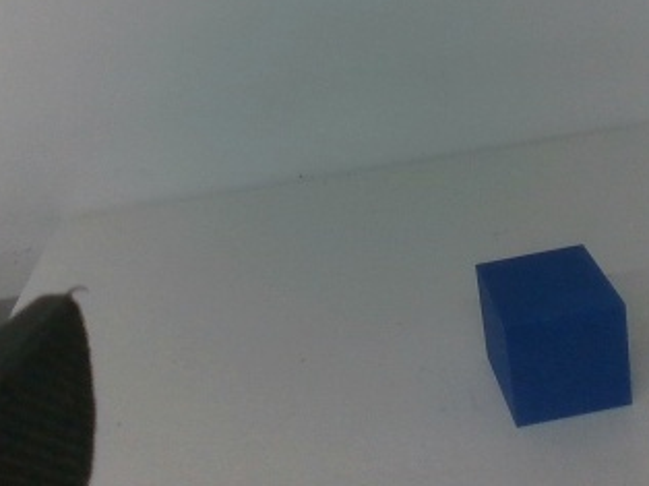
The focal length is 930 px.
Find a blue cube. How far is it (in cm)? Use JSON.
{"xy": [554, 309], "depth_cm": 37.7}
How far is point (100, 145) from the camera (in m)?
0.64
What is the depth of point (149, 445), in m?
0.42
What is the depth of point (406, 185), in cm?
61.9
